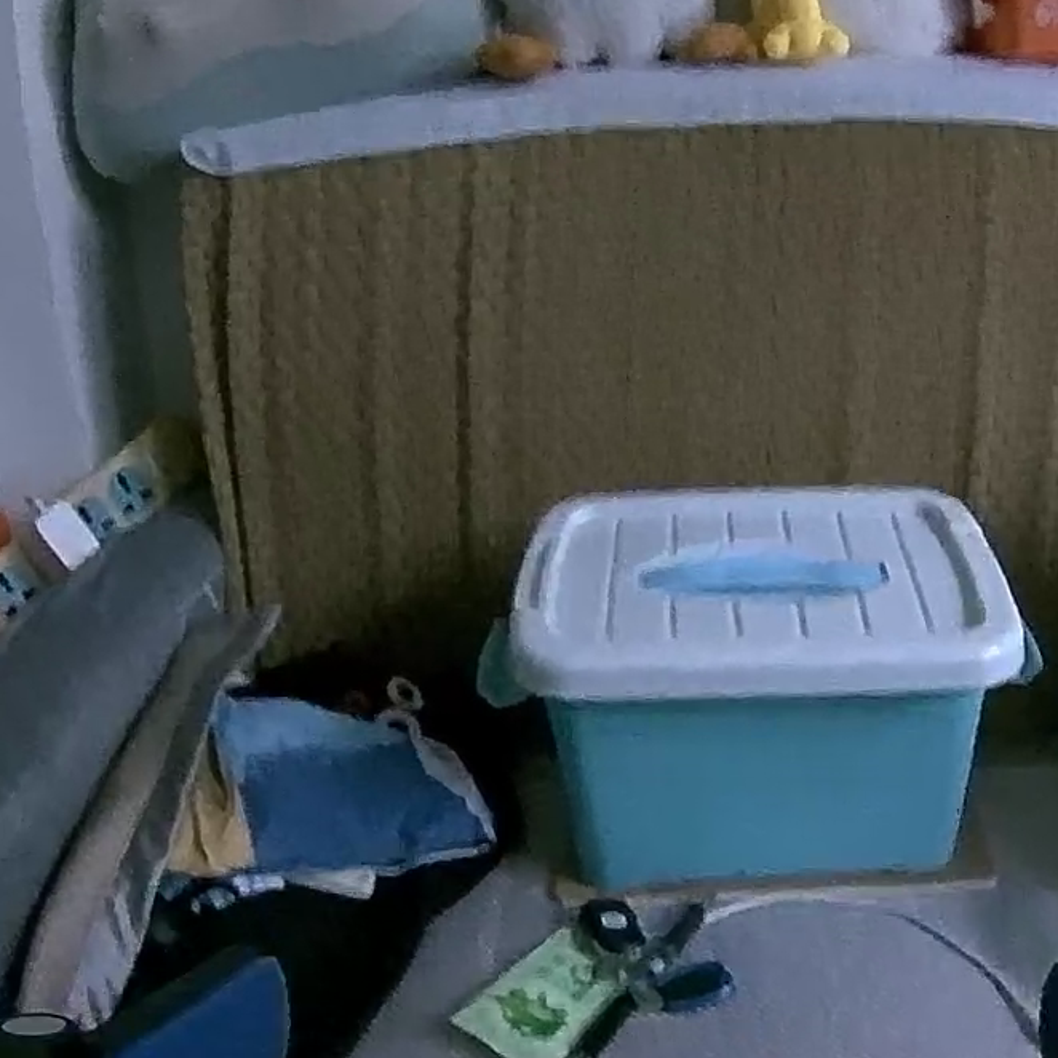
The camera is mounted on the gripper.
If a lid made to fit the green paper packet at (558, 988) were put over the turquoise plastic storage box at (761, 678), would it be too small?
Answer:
yes
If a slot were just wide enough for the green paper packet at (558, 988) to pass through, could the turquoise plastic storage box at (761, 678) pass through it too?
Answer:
no
